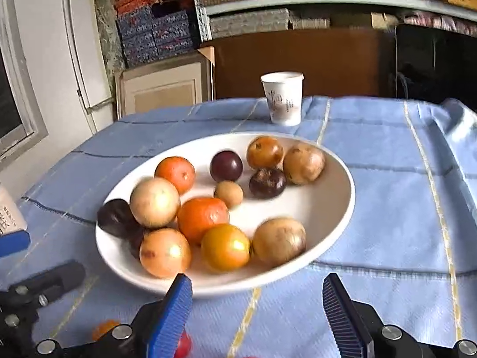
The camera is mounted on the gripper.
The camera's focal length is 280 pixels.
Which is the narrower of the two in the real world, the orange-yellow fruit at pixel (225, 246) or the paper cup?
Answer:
The orange-yellow fruit.
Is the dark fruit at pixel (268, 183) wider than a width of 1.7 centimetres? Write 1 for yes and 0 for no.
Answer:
1
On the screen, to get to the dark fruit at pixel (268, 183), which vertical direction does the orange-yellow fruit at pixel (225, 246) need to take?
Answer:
Up.
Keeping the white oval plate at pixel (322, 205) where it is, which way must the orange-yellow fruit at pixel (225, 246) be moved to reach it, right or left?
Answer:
Right.
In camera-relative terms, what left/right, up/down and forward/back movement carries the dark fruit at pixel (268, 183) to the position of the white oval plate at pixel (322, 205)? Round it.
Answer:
5 centimetres right, 2 centimetres down, 2 centimetres back.
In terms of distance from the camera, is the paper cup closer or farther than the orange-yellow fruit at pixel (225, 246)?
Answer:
Farther.
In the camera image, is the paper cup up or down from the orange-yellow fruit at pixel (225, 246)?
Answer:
Up.
